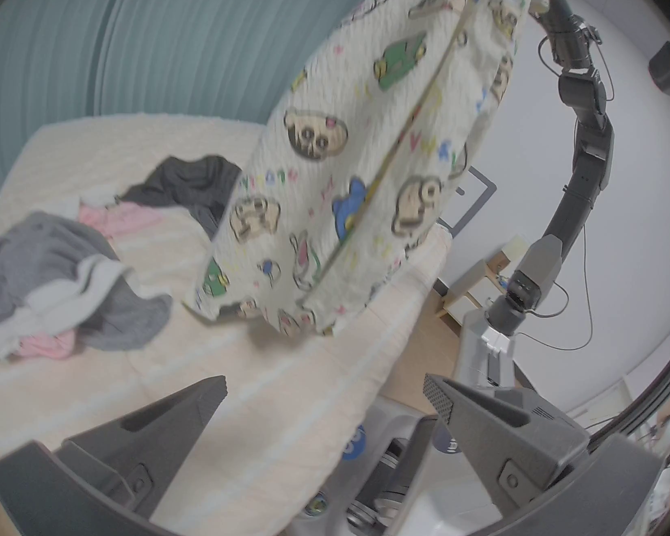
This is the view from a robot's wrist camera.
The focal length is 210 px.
- which one is more distant the surface at column 164, row 255 or the surface at column 461, row 193
= surface at column 461, row 193
- Camera distance of the surface at column 199, row 447? I need it in m.
= 0.147
- Guess how far the surface at column 366, row 406 is from the lens. I need it in m.
= 0.290
- In terms of depth, which comes first from the camera: the surface at column 497, row 148 or the surface at column 225, row 178?
= surface at column 225, row 178
- i need the depth for the surface at column 457, row 288
I need it in m.
= 1.355
- Now find how far the surface at column 461, row 193 is from the surface at column 366, row 406. I need it in m.
= 1.493
